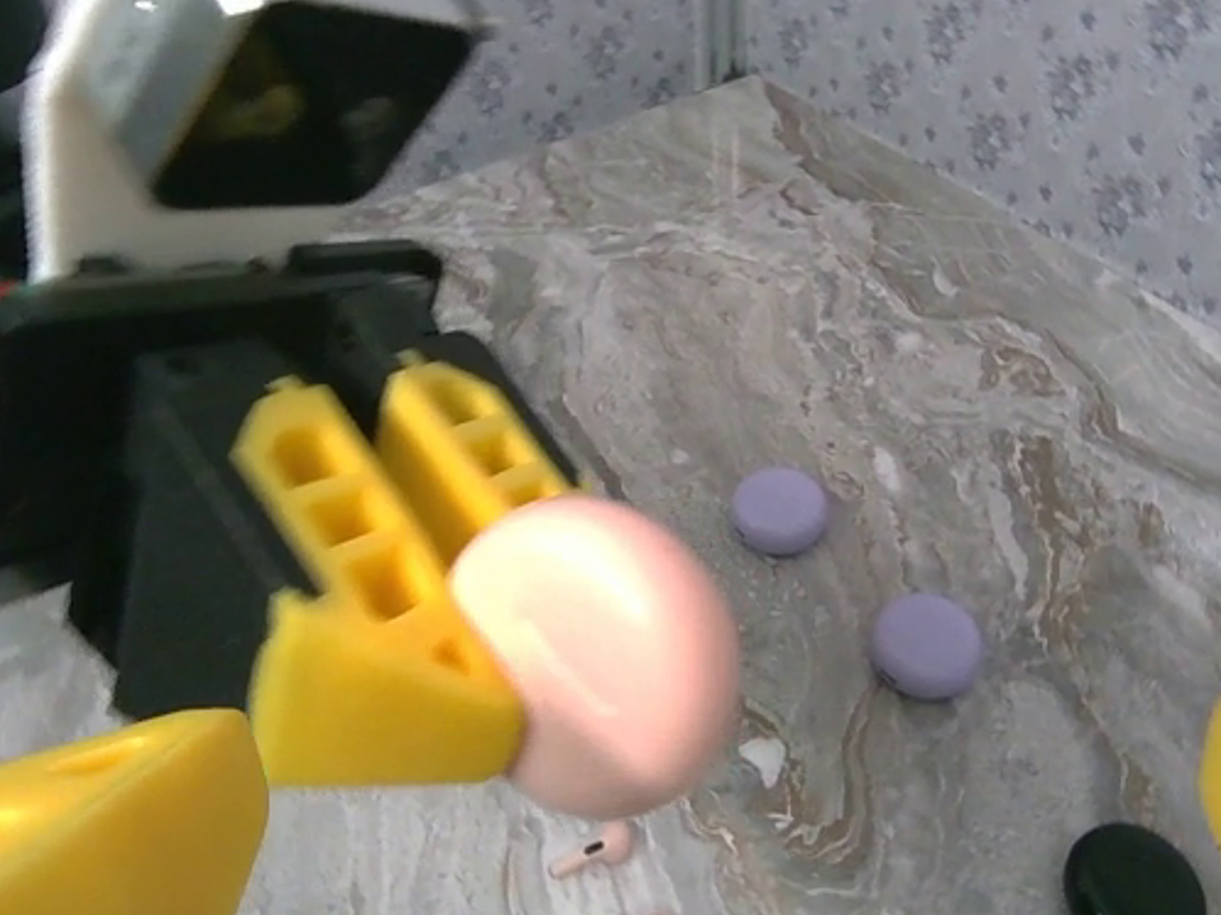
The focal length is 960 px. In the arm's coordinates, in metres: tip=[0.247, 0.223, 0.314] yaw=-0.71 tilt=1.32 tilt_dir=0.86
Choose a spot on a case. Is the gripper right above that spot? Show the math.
Case: at (598, 656)
Going straight down, the gripper lands: below the picture
Error right in the picture ≈ -0.018 m
Error up in the picture ≈ 0.029 m
Picture right, in the arm's axes = (cos(yaw), sin(yaw)) = (cos(-0.71), sin(-0.71)) = (0.758, -0.652)
Picture up, in the arm's axes = (-sin(yaw), cos(yaw)) = (0.652, 0.758)
Move = error right * picture right + error up * picture up = -0.018 * (0.758, -0.652) + 0.029 * (0.652, 0.758) = (0.005, 0.034) m
Target = tip + move = (0.247, 0.223) + (0.005, 0.034) = (0.252, 0.257) m
Length of the move = sqrt(0.005^2 + 0.034^2) = 0.034 m
Lined up (within 0.02 m)? 0.034 >= 0.02, so no
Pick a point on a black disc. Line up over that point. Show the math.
Black disc: at (1136, 896)
Going straight down, the gripper lands: below the picture
Error right in the picture ≈ 0.151 m
Error up in the picture ≈ 0.094 m
Picture right, in the arm's axes = (cos(yaw), sin(yaw)) = (cos(-0.71), sin(-0.71)) = (0.758, -0.652)
Picture up, in the arm's axes = (-sin(yaw), cos(yaw)) = (0.652, 0.758)
Move = error right * picture right + error up * picture up = 0.151 * (0.758, -0.652) + 0.094 * (0.652, 0.758) = (0.176, -0.027) m
Target = tip + move = (0.247, 0.223) + (0.176, -0.027) = (0.423, 0.196) m
Length of the move = sqrt(0.176^2 + (-0.027)^2) = 0.178 m
Lined up to begin with (within 0.02 m)? 0.178 >= 0.02, so no
